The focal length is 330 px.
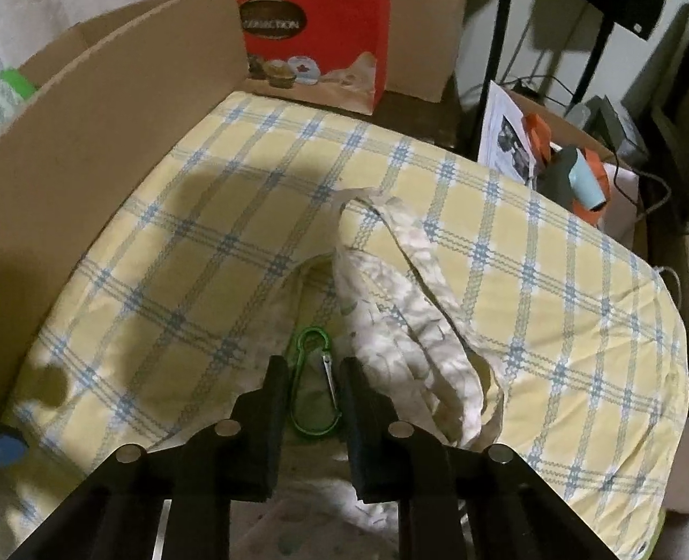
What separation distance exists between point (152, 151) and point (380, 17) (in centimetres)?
35.4

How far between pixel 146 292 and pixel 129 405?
56 mm

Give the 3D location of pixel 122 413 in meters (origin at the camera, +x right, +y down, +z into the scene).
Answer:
(-0.097, 0.060, 0.113)

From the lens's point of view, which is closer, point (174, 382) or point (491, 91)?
point (174, 382)

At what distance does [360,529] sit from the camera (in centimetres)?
9.5

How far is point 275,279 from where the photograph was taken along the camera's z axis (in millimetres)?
147

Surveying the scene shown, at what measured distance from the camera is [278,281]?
0.482ft

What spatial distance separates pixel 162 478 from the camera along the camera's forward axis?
0.191 feet

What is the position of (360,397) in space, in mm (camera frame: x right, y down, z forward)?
(5, 36, 96)

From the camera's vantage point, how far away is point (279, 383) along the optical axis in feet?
0.327

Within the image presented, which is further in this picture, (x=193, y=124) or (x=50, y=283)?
(x=193, y=124)

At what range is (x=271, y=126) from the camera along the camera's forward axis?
0.636 ft

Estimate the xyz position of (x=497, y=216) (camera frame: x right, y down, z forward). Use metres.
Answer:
(0.086, -0.035, 0.168)

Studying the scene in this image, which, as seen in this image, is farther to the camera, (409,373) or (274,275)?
(274,275)

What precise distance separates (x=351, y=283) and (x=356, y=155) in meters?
0.086

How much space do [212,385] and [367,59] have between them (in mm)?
451

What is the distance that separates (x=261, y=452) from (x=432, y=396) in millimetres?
71

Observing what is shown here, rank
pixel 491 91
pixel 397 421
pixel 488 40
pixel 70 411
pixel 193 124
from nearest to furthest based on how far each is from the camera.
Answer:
1. pixel 397 421
2. pixel 70 411
3. pixel 193 124
4. pixel 491 91
5. pixel 488 40

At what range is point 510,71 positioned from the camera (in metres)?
0.667

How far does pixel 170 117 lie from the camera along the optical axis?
6.57 inches

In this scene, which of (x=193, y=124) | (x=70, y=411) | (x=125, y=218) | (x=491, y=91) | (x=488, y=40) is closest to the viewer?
(x=70, y=411)

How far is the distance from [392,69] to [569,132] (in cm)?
33.1

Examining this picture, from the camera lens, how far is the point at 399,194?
0.562ft
